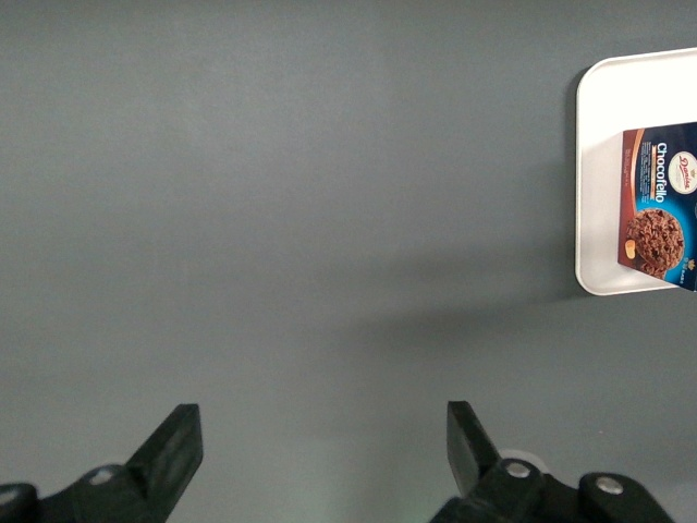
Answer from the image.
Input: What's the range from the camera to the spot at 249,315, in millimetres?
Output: Approximately 541 millimetres.
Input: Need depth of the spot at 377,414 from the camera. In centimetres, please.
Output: Approximately 57.5 centimetres.
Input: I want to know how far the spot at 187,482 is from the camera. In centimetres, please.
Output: Approximately 14.0 centimetres.
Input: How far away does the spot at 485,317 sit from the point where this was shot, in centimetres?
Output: Approximately 54.0 centimetres.
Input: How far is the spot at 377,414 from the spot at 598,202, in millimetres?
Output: Approximately 387 millimetres.
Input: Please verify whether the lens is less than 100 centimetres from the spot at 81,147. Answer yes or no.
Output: Yes.
